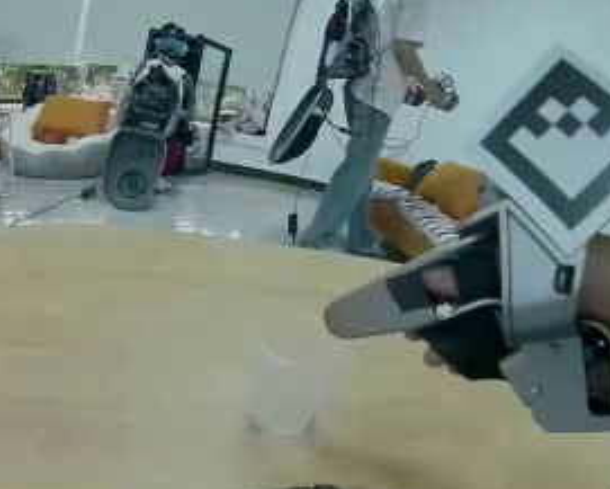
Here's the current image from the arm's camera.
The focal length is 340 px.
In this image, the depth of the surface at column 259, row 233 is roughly 78 inches.
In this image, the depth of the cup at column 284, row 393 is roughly 8 inches.
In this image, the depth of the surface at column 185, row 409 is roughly 9 inches.
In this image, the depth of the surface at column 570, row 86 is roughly 4 inches.
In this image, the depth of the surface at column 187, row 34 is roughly 89 inches.
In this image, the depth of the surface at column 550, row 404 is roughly 5 inches.
